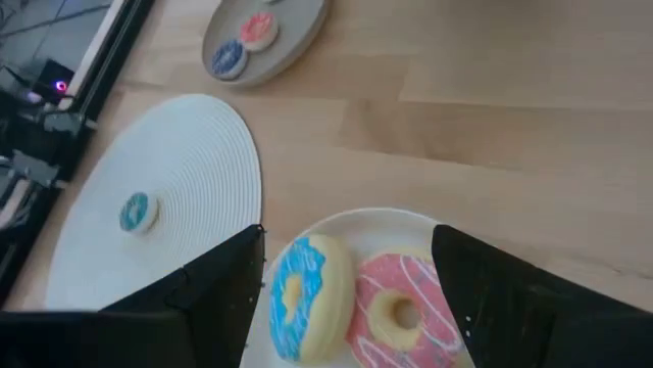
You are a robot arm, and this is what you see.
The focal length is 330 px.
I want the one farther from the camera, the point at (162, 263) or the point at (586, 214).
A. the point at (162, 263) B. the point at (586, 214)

A. the point at (162, 263)

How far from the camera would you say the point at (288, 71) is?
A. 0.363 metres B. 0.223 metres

A. 0.363 metres

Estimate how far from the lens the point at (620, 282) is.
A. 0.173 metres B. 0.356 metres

A. 0.173 metres

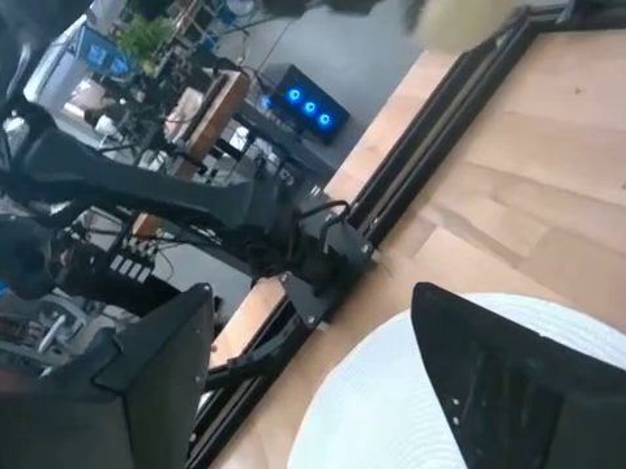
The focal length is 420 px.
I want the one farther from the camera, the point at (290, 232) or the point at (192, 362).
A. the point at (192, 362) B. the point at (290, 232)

B. the point at (290, 232)

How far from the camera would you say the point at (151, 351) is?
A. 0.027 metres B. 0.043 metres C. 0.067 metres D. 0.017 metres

C. 0.067 metres

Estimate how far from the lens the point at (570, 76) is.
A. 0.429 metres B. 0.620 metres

A. 0.429 metres

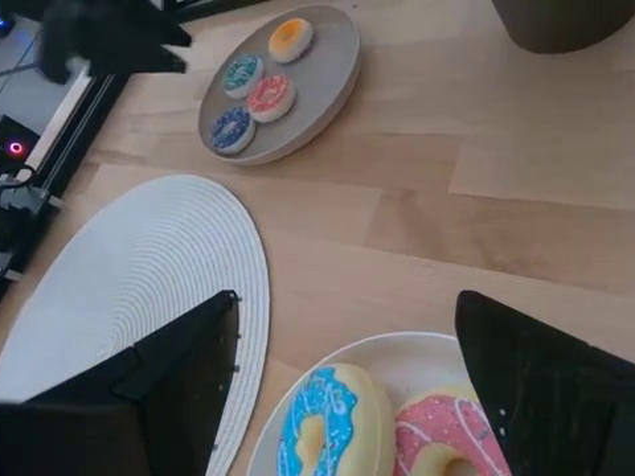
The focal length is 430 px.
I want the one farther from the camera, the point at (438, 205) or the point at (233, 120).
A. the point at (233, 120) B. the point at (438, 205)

A. the point at (233, 120)

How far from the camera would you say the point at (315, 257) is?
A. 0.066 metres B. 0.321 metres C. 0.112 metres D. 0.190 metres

B. 0.321 metres

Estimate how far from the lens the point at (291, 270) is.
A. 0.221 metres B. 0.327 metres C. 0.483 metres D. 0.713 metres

B. 0.327 metres

